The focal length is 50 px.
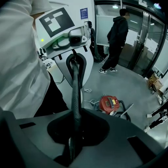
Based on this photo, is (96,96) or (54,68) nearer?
(96,96)

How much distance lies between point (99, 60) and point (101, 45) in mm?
847

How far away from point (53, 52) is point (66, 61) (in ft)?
0.141

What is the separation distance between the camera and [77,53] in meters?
0.112

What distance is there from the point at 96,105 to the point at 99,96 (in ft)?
1.526

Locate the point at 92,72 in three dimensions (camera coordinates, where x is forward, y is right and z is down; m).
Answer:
(1.584, 0.284, -0.367)

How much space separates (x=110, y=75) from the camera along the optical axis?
4.839 feet

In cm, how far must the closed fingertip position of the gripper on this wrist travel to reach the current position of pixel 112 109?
58.6

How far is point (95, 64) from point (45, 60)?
352.5 cm

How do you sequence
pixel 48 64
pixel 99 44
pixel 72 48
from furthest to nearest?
pixel 48 64 > pixel 99 44 > pixel 72 48

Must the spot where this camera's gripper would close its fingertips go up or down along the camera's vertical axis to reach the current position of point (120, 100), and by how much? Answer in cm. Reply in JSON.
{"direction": "down", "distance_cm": 22.4}

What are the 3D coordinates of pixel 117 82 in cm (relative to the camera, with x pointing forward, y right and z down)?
(131.0, 98.9, -5.2)

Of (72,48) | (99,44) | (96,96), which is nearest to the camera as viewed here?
(72,48)

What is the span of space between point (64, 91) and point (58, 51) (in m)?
1.234

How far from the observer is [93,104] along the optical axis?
94.5 cm

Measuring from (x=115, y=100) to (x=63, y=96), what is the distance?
1062 mm

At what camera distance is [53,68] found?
1.973 m

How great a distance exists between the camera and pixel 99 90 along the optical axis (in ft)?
3.802

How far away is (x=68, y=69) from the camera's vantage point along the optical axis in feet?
0.397

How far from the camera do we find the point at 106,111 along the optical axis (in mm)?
510

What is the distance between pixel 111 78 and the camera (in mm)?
1402

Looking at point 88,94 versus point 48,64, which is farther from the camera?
point 48,64

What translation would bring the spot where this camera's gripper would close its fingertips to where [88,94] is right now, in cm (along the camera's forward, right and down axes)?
(100.6, 11.8, 18.1)

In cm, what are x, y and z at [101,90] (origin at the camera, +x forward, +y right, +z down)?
(115.4, 41.9, 16.7)

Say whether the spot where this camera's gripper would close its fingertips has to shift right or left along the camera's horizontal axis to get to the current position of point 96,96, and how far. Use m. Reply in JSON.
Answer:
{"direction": "right", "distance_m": 0.297}

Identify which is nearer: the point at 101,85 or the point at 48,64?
the point at 101,85

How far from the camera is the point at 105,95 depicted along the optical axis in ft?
2.069
